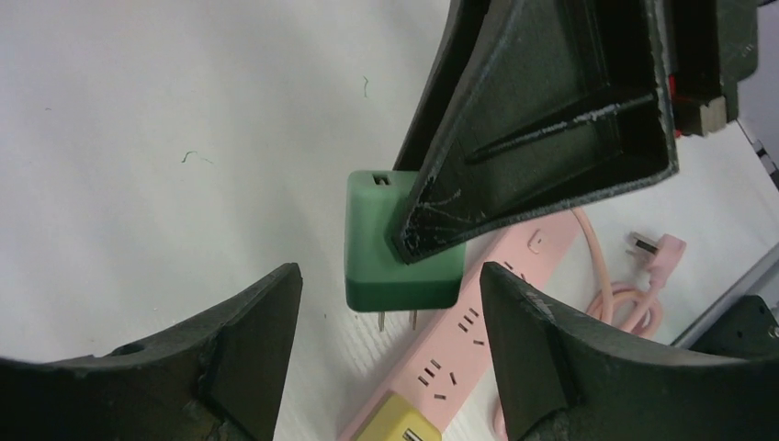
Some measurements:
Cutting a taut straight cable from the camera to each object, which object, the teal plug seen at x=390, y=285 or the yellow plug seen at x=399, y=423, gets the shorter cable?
the teal plug
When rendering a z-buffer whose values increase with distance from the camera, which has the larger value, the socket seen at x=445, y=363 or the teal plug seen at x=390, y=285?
the socket
